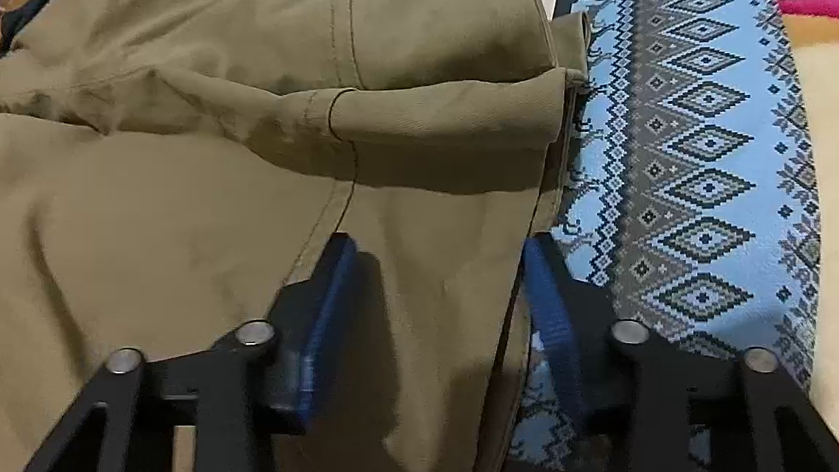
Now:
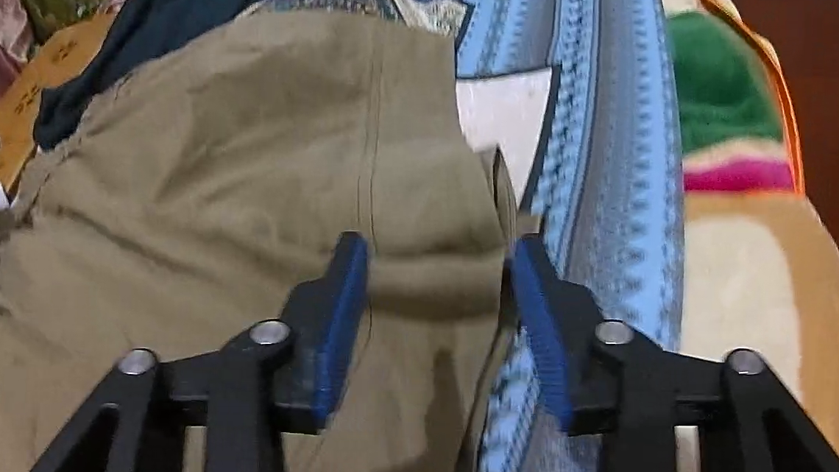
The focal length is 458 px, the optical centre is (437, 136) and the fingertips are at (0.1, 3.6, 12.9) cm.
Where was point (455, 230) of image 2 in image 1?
[474, 38]
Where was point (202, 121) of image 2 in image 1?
out of view
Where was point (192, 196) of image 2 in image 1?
[122, 41]
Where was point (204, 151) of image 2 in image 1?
out of view
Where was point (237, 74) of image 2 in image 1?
out of view
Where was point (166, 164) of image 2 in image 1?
[95, 12]
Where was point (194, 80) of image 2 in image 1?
out of view
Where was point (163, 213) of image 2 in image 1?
[89, 65]
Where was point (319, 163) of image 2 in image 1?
out of view
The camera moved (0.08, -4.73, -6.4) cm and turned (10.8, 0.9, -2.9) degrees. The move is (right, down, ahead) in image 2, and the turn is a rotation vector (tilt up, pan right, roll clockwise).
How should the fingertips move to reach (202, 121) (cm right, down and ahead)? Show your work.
Same point in image 1: out of view, so can't triangulate
Depth by eye: about 25.2 cm
Right of the camera: about -14.4 cm
Down from the camera: about -0.9 cm
From the fingertips = (right, down, depth) - fingertips = (-14.4, -0.9, 25.2) - (0.1, 3.6, 12.9) = (-14.5, -4.5, 12.3) cm
Is that point where the fingertips would close? no
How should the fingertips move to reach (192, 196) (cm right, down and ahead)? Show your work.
Same point in image 1: (122, 41)
Lens distortion: too large to triangulate
Depth by eye: about 22.2 cm
Right of the camera: about -13.4 cm
Down from the camera: about 3.3 cm
From the fingertips = (right, down, depth) - fingertips = (-13.4, 3.3, 22.2) - (0.1, 3.6, 12.9) = (-13.5, -0.3, 9.3) cm
Is that point where the fingertips would close? no
